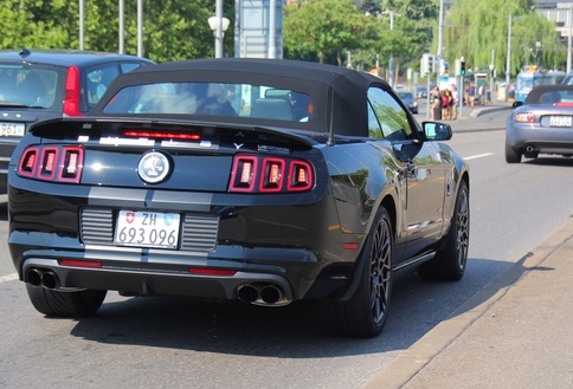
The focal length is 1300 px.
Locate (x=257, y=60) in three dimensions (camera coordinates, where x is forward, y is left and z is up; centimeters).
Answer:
(777, 17, 80)

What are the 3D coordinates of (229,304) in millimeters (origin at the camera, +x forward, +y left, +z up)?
(7900, 350, -671)

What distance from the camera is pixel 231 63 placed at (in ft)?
24.9

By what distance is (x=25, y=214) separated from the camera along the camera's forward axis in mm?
6546

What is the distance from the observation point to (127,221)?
6270 mm

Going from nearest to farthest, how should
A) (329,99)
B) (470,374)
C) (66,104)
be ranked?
(470,374) < (329,99) < (66,104)

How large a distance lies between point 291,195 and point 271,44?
117 feet

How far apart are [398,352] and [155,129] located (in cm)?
171

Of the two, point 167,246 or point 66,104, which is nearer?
point 167,246

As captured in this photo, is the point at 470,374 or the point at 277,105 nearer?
the point at 470,374

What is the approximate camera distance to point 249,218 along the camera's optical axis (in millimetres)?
6170

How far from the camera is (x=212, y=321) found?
7.39m

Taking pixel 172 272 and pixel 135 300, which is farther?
pixel 135 300

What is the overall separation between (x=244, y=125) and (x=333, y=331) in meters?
1.37

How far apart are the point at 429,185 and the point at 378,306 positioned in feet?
4.87

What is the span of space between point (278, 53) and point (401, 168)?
1377 inches

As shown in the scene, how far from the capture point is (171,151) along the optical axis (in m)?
6.24

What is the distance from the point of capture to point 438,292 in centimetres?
883

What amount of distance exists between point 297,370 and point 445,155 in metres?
3.16

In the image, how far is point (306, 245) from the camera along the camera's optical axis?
6.28 m

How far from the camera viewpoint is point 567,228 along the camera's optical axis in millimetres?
12352

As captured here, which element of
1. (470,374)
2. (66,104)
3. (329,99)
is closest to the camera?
(470,374)

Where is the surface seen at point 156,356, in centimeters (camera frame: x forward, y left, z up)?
(642, 64, -80)
